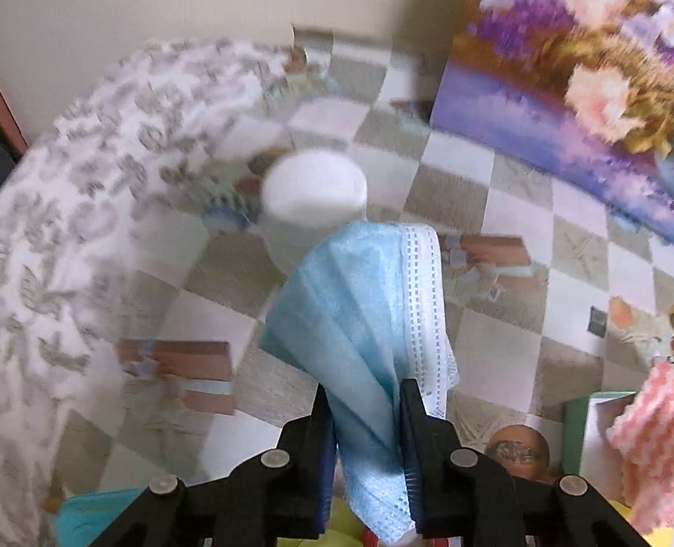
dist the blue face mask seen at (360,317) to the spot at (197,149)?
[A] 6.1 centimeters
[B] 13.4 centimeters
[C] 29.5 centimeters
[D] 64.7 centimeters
C
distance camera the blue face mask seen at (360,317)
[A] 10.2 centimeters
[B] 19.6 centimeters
A
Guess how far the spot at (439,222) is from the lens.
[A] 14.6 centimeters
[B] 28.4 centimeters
B
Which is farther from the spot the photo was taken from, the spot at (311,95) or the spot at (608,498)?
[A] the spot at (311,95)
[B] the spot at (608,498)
A
